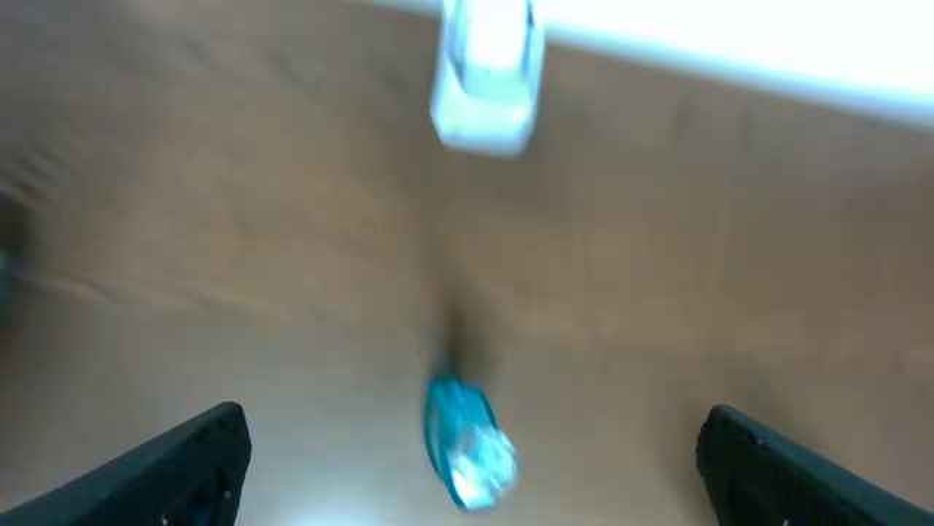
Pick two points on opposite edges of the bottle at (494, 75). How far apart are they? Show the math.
Real size ≈ 9.5 cm
Opposite edges: (437, 68), (540, 81)
Size in pixels = sqrt((540 - 437)^2 + (81 - 68)^2) = 104 px
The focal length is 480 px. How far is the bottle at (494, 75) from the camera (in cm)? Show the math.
Distance = focal length * real size / size in pixels = 480 * 9.5 / 104 = 43.8 cm
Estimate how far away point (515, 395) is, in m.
0.44
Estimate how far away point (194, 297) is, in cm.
39.9
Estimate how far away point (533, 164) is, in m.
0.49
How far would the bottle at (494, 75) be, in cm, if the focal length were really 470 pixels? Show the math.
Distance = focal length * real size / size in pixels = 470 * 9.5 / 104 = 42.9 cm
